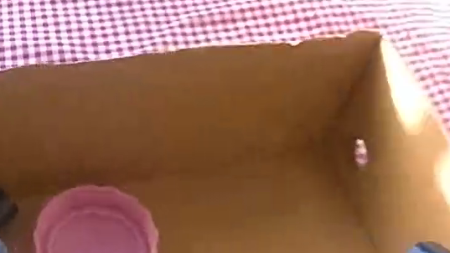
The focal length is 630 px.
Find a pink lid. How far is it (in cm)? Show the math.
Pixel: (95, 239)
Edge pixels: (35, 239), (155, 252)
Size in pixels = √((155 − 35)² + (252 − 239)²) = 121 px
Actual size ≈ 6.8 cm
Distance from the camera = focal length × actual size ÷ size in pixels = 630 × 6.8 ÷ 121 = 35.4 cm
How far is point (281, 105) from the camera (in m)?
0.386
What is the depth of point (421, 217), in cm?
33.8
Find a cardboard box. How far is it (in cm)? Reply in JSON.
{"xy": [291, 174], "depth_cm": 41.5}
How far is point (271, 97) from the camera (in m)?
0.377
